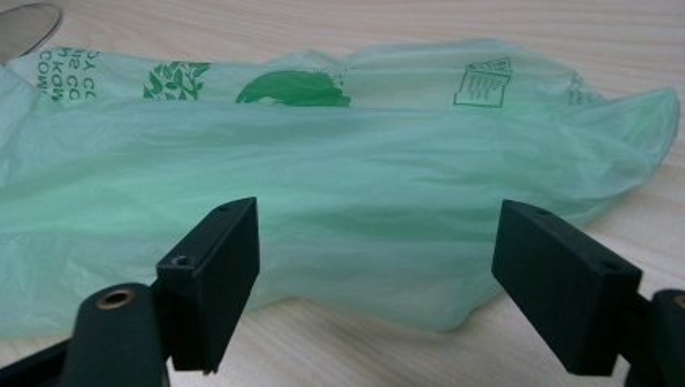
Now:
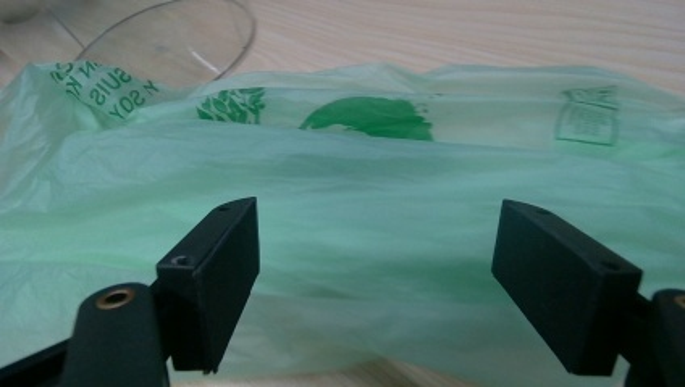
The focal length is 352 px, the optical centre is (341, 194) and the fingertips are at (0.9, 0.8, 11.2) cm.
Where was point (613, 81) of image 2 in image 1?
[510, 53]
